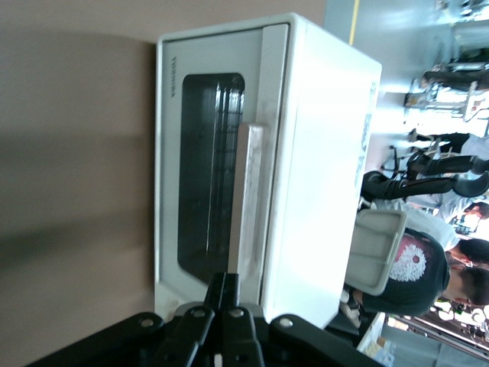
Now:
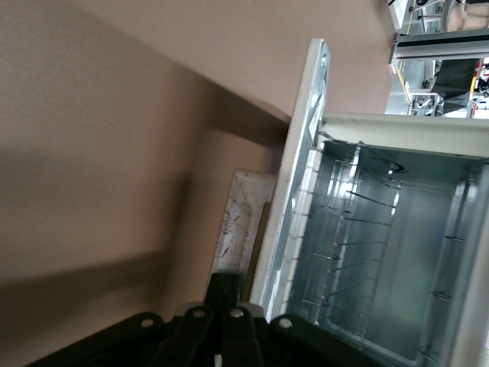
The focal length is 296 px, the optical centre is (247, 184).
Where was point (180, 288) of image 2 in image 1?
[54, 204]
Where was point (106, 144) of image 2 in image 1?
out of view
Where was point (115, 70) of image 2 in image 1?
out of view
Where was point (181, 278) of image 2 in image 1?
[51, 196]
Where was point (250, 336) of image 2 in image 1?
on the gripper
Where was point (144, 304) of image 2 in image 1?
[14, 217]
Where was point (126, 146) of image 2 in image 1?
out of view
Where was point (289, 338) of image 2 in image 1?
on the gripper
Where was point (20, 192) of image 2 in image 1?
out of view
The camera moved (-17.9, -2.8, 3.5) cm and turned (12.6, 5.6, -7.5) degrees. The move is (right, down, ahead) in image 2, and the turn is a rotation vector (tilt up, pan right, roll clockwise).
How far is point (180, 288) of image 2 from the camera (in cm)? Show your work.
In image 1: (54, 204)
Lens distortion: small
Corrected for the turn = (54, 204) rotated by (-12.6, -5.6, 7.5) degrees = (-3, 245)
Disparity in x = -3 − 180 = -183 px
Pixels from centre = -3 − 247 = -250 px
Depth = (focal length × move right − pixels from centre × move ahead) ÷ disparity = (296 × (-17.9) − (-250) × 3.5) ÷ (-183) = (-5298.4 − (-875)) ÷ (-183) = -4423.4 ÷ (-183) = 24.2 cm
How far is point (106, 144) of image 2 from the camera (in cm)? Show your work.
In image 1: out of view, so can't triangulate
Depth by eye ≈ 16.7 cm
